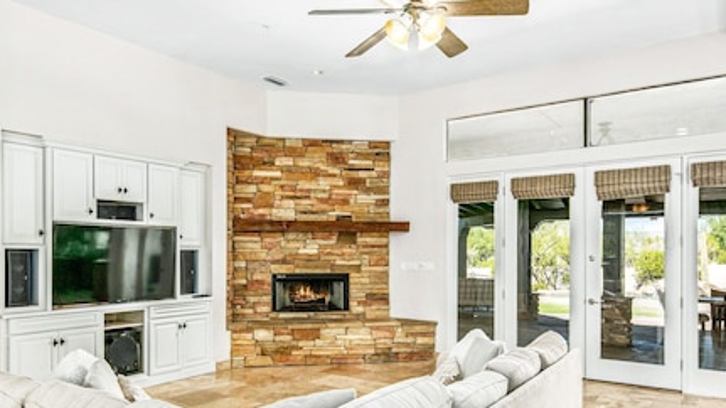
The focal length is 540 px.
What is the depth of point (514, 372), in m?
2.514
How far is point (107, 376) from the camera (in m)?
2.248
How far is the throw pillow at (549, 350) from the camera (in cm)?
306.0
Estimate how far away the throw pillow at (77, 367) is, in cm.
228.3
